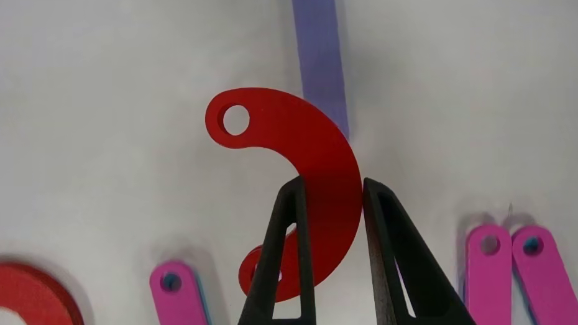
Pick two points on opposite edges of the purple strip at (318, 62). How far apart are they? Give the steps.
True size ≈ 1.8 cm
Edges: (299, 65), (341, 60)
Apparent size = sqrt((341 - 299)^2 + (65 - 60)^2) = 42 px
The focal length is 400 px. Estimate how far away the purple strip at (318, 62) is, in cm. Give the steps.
Distance = focal length * true size / apparent size = 400 * 1.8 / 42 = 17.1 cm
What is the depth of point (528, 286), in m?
0.18
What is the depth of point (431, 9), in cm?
17.7
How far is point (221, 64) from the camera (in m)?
0.18
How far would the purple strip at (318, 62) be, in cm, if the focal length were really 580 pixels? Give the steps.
Distance = focal length * true size / apparent size = 580 * 1.8 / 42 = 24.9 cm
